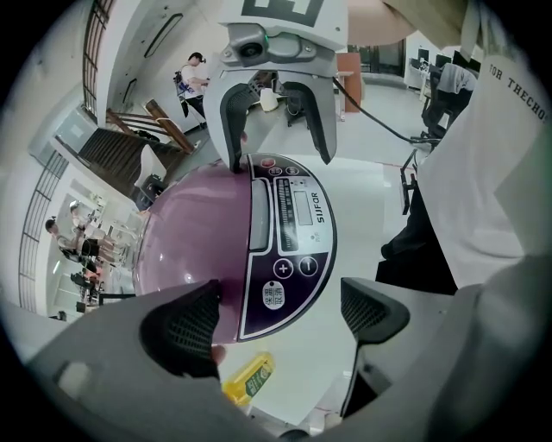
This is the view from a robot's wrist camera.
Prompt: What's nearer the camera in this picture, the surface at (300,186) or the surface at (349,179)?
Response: The surface at (300,186).

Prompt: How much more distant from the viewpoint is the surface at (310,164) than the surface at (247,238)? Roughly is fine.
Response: 32 centimeters.

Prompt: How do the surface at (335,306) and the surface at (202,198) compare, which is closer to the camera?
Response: The surface at (202,198).

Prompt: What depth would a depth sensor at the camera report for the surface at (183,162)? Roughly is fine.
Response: 215 centimeters.

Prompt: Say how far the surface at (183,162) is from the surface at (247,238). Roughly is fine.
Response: 298 centimeters.

